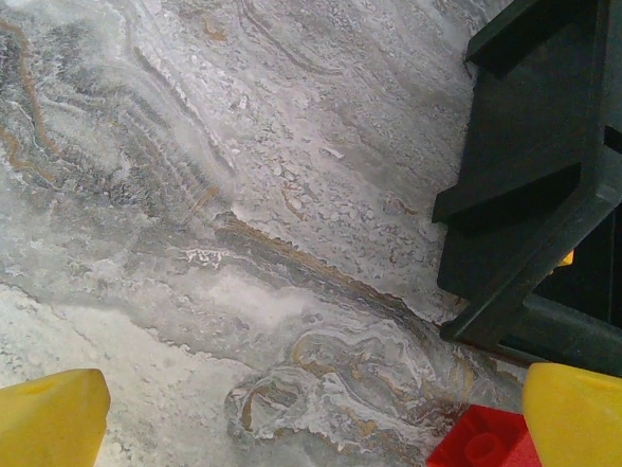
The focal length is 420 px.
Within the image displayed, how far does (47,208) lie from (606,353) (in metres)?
0.198

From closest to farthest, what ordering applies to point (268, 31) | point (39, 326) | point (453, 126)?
point (39, 326) → point (268, 31) → point (453, 126)

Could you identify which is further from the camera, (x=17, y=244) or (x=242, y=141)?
(x=242, y=141)

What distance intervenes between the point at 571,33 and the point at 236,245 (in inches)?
5.74

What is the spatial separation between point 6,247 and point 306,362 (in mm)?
104

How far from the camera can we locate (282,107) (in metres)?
0.169

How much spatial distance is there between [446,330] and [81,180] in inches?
5.24

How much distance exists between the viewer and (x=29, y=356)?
0.396 ft

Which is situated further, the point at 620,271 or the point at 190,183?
the point at 620,271

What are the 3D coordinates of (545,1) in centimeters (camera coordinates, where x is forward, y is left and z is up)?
(16.4, -9.3, 9.2)

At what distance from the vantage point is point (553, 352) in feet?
0.483

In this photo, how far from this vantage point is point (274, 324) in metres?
0.149

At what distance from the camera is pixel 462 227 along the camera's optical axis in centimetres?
16.9

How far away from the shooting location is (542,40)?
0.168 m

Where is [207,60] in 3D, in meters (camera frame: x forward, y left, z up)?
(0.162, 0.041, 0.068)

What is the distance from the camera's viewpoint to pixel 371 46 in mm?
193

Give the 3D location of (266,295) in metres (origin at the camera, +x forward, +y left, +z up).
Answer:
(0.150, 0.016, -0.023)

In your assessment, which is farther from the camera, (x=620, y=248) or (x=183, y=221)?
(x=620, y=248)

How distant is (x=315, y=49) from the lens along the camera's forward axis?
0.596 feet

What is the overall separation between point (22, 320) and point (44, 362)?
14mm

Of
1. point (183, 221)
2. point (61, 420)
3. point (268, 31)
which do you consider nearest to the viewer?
point (61, 420)

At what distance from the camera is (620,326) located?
19.9 centimetres

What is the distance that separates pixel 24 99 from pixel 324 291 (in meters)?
0.123
